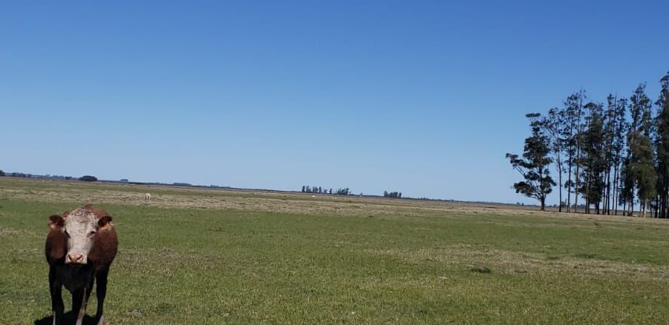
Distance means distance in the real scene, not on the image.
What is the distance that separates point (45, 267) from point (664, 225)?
2706 inches

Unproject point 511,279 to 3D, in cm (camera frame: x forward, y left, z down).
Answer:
(1935, -625, 412)

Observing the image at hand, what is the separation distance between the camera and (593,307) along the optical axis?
14633mm

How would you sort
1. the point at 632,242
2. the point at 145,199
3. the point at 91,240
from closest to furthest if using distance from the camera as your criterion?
the point at 91,240 → the point at 632,242 → the point at 145,199

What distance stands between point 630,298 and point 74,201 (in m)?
58.9

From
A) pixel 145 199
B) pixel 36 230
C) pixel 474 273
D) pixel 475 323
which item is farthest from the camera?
pixel 145 199

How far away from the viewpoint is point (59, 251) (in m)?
9.88

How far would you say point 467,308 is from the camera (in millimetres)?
14167

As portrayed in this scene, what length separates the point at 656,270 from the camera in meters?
23.1

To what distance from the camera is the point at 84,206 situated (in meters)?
10.0

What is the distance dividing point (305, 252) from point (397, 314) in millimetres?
11803

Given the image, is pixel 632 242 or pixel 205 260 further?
pixel 632 242

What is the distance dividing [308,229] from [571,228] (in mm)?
29802

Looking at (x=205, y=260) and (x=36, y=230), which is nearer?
(x=205, y=260)

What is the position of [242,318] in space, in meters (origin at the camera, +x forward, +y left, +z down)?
(12.33, 1.97, 3.41)

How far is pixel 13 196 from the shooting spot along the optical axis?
209 ft

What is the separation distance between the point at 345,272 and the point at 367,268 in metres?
1.46

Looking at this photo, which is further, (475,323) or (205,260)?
(205,260)

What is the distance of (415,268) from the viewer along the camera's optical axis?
2130cm

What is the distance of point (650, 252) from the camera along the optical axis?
30.8 meters

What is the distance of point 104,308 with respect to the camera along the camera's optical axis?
12.8 meters

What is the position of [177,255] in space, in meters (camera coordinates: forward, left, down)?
(22.15, 5.99, 3.62)

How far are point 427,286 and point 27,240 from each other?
56.9 feet
